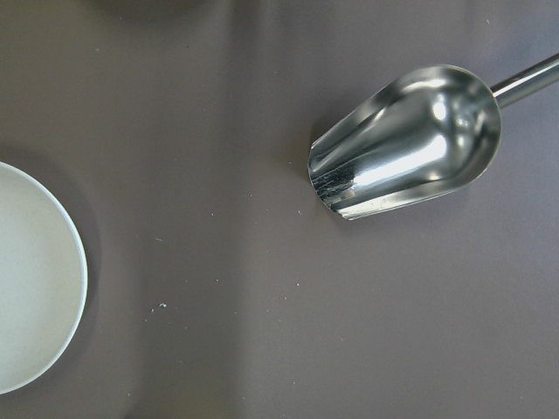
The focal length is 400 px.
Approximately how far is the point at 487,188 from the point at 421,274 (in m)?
0.092

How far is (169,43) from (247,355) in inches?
10.95

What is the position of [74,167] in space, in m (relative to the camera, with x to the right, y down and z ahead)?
(-0.179, -0.036, 0.351)

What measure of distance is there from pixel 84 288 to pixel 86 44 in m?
0.210

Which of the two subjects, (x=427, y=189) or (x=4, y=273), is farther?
(x=4, y=273)

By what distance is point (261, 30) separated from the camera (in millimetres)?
342

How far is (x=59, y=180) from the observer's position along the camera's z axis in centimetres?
35.2

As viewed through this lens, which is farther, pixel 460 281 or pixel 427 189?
pixel 460 281

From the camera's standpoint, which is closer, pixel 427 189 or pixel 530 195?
pixel 427 189

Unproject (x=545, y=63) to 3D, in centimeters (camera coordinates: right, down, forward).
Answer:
(19.3, -10.6, 29.3)

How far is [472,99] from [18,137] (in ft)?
1.238

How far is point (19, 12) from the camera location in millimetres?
346

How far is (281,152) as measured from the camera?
0.346m

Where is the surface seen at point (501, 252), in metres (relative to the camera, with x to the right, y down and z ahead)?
(0.189, 0.038, 0.344)

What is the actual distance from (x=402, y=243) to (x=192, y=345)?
20.2 cm

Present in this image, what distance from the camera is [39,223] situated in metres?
0.349

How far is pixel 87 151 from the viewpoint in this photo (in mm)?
350

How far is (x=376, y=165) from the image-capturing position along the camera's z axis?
1.066 ft

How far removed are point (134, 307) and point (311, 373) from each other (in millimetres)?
166

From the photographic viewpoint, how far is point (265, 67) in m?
0.343

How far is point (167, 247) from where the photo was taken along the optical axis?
1.153 feet
